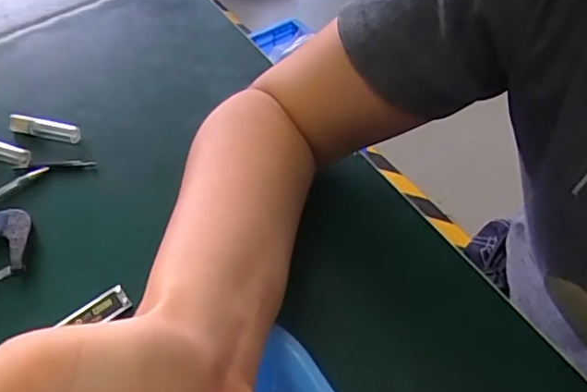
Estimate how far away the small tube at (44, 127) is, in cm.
43.0
